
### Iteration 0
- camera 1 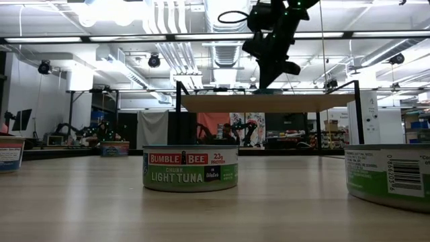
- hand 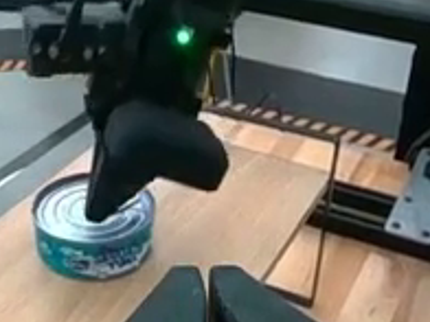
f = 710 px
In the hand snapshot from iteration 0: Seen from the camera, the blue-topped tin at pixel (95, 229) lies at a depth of 467 millimeters.
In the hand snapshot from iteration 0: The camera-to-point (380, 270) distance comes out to 732 millimeters.

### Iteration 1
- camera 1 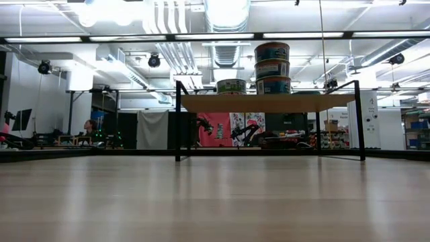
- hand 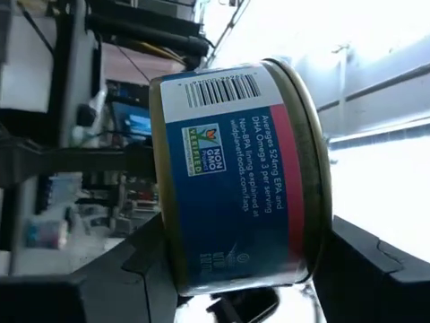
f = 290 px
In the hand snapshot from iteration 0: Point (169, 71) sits 408 millimeters from the camera.
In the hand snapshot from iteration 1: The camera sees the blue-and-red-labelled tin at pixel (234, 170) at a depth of 78 millimeters.
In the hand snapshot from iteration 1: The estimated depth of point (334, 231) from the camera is 79 millimeters.
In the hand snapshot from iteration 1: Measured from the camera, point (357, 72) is 2778 millimeters away.
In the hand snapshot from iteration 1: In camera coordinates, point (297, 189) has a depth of 79 millimeters.
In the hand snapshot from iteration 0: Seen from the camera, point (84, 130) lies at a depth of 2674 millimeters.
